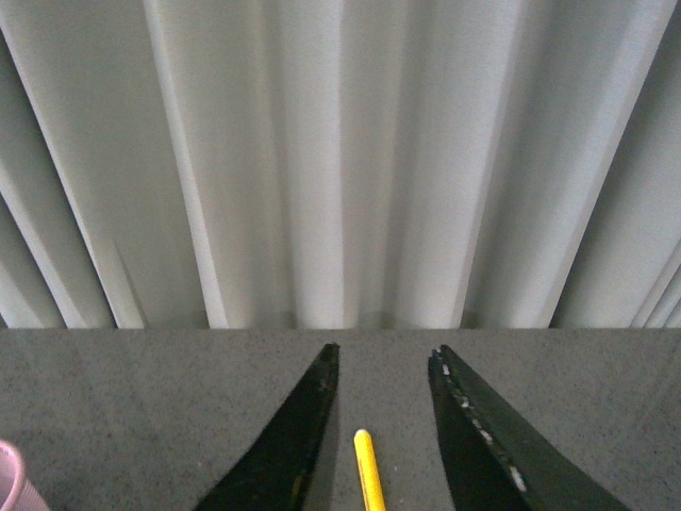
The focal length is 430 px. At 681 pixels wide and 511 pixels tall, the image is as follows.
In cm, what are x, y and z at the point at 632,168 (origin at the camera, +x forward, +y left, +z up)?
(45.1, -31.3, 9.9)

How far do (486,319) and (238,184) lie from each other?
1.272 ft

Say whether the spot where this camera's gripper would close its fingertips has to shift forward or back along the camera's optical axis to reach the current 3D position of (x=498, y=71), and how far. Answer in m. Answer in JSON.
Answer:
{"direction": "forward", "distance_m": 0.258}

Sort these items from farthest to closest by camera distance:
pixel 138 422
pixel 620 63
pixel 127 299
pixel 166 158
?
pixel 127 299 > pixel 166 158 > pixel 138 422 > pixel 620 63

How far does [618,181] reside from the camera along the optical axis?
468mm

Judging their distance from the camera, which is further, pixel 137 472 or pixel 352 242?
pixel 352 242

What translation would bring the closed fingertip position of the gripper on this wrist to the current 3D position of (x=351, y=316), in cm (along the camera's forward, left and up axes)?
(45.5, -0.6, -5.1)

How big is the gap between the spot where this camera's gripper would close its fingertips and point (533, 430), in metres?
0.039

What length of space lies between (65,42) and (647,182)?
57.5 cm

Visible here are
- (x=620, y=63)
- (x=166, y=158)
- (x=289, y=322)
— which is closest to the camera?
(x=620, y=63)

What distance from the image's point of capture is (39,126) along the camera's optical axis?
37.7 cm

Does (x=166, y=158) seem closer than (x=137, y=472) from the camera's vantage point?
No

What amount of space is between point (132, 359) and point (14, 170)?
23.6 centimetres

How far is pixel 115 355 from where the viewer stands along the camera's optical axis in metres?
0.507

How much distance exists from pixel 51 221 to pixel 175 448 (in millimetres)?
272

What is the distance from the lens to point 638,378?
1.573ft

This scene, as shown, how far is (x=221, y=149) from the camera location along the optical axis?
0.426m

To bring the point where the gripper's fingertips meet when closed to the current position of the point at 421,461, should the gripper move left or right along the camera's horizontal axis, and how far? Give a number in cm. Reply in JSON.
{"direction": "right", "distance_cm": 6.7}

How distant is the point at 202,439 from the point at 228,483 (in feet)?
1.293

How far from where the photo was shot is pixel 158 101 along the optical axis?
0.433 meters

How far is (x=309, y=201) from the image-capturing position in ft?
1.511

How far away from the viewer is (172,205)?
1.663 ft

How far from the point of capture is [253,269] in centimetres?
53.4

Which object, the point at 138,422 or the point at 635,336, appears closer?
the point at 138,422

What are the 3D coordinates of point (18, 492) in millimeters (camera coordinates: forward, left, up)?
(255, 196, -141)

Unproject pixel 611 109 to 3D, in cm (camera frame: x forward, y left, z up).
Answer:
(37.9, -24.4, 13.7)

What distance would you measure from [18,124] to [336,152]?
0.985 feet
